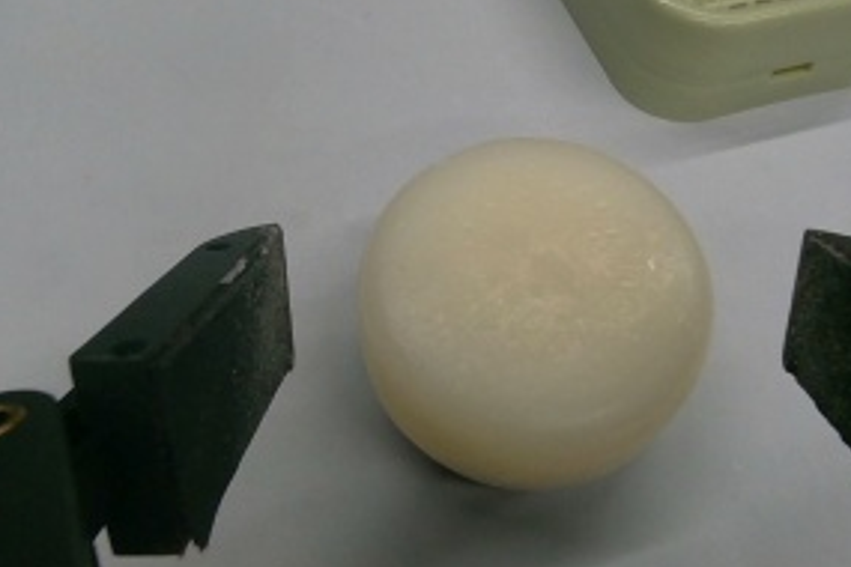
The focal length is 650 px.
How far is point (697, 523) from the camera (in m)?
0.126
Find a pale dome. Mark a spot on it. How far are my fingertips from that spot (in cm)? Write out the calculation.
Where the fingertips would meet: at (530, 270), depth ≈ 11.4 cm
Pale dome: at (532, 311), depth ≈ 10.9 cm
Forward = object depth − fingertip depth = 10.9 − 11.4 = -0.5 cm
Right of the fingertips ≈ 0.0 cm
Down from the fingertips ≈ 0.7 cm
Distance = √(forward² + right² + down²) = √((-0.5)² + 0.0² + 0.7²) = 0.9 cm
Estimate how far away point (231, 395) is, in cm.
7.8
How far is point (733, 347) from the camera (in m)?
0.147
